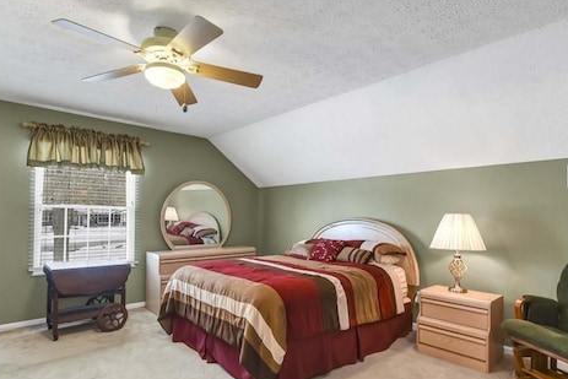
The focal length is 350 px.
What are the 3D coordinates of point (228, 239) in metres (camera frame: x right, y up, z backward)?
(-0.93, -0.85, -5.66)

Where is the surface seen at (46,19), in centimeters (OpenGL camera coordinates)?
(-152, 108, -218)

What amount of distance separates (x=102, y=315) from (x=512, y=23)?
14.3ft

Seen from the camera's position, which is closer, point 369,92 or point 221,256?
point 369,92

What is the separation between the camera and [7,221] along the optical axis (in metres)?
3.60

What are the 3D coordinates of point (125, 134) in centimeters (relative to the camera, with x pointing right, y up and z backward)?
(-209, 72, -448)

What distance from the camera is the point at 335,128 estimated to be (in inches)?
164

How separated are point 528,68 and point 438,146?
1.12 m

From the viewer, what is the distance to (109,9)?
207cm

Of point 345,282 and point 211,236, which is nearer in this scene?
point 345,282

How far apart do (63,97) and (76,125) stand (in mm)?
596

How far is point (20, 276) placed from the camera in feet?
11.9

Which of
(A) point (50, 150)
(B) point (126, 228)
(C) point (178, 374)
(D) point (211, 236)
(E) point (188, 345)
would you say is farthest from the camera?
(D) point (211, 236)

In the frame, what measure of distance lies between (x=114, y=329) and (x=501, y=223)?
4.13 m

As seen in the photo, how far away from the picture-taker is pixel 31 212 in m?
3.76

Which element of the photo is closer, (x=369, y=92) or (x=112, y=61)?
(x=112, y=61)

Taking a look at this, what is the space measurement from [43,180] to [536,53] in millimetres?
4800

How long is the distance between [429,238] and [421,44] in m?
2.16

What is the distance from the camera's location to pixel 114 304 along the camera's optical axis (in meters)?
3.67

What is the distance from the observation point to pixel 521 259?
130 inches

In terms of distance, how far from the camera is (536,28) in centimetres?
243

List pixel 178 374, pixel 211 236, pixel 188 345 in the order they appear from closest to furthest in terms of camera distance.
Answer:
1. pixel 178 374
2. pixel 188 345
3. pixel 211 236

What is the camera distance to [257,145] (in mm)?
5117
